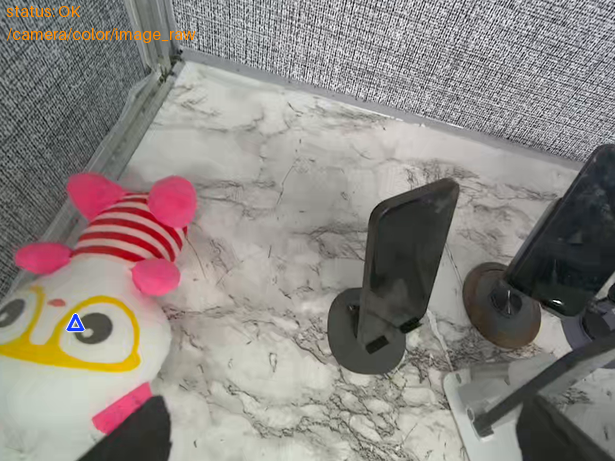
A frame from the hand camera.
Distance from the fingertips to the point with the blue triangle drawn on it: 236mm.
